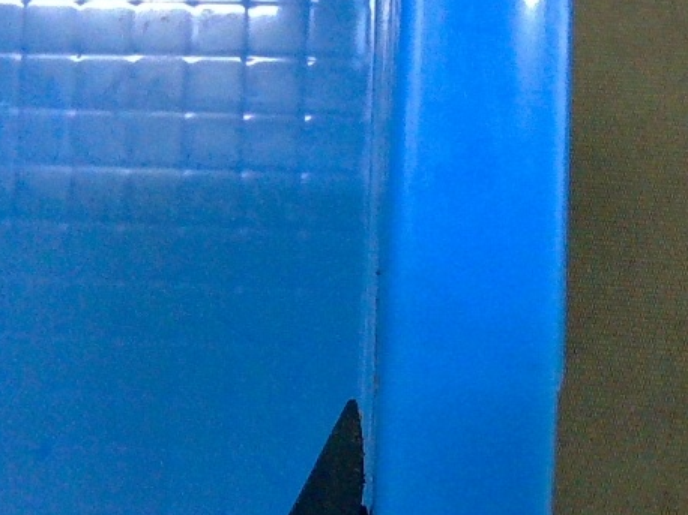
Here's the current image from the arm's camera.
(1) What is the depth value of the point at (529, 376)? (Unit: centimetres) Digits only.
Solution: 6.0
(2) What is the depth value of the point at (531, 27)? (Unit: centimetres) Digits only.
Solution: 6.3
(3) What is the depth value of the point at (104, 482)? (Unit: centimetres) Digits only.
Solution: 22.4
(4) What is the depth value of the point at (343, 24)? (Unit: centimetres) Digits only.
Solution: 22.7
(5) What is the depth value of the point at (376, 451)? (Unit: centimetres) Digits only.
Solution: 6.3
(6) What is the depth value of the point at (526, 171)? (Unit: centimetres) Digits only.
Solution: 6.1
